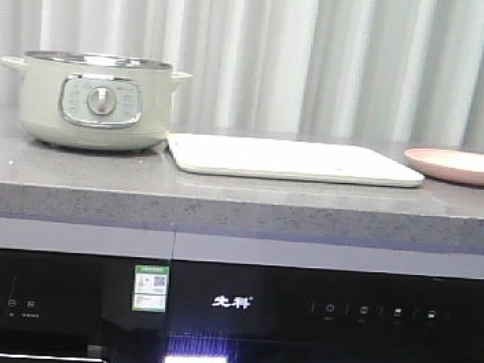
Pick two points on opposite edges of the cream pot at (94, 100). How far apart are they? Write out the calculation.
Physical size ≈ 23.0 cm
Edge pixels: (20, 96), (171, 106)
Size in the image = √((171 − 20)² + (106 − 96)²) = 151 px
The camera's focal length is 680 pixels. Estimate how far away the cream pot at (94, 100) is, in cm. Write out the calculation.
Depth = focal length × physical size ÷ size in the image = 680 × 23.0 ÷ 151 = 103.6 cm
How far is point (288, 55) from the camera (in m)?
1.40
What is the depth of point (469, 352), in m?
0.94
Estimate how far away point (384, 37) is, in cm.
141.3
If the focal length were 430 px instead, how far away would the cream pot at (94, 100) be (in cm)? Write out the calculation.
Depth = focal length × physical size ÷ size in the image = 430 × 23.0 ÷ 151 = 65.5 cm
